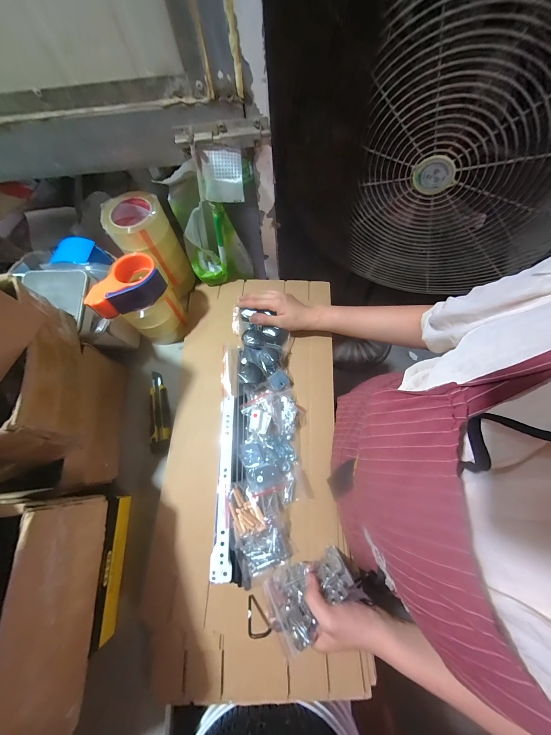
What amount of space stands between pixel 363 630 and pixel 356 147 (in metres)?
0.79

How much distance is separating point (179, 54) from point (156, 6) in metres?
0.04

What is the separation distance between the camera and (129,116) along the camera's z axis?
385 mm

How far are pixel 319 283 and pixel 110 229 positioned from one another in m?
0.45

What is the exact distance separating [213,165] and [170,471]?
55.2 cm

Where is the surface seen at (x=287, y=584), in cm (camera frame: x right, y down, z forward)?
(1.8, 33.6, 39.2)

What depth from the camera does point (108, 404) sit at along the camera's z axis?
476 millimetres

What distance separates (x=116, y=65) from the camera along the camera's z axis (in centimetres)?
34.0

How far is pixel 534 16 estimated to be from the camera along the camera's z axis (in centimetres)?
29.7

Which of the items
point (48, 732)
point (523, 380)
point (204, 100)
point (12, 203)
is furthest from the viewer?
point (12, 203)

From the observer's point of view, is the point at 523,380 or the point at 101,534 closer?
the point at 523,380

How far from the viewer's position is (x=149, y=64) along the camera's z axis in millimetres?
340

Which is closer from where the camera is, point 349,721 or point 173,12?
point 173,12

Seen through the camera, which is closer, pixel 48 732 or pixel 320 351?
pixel 48 732

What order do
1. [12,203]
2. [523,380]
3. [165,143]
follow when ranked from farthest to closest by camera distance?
[12,203], [165,143], [523,380]

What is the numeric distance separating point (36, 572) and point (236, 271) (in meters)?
0.66

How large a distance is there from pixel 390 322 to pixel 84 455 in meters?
0.59

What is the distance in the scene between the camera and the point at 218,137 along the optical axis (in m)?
0.41

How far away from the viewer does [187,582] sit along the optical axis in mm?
421

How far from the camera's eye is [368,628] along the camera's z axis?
32.9 centimetres

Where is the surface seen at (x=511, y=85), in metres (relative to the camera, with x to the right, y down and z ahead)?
(0.331, -0.395, 0.355)

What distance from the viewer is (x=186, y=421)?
0.52 m

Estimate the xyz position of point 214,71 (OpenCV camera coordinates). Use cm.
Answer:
(-8.3, -40.2, 34.4)
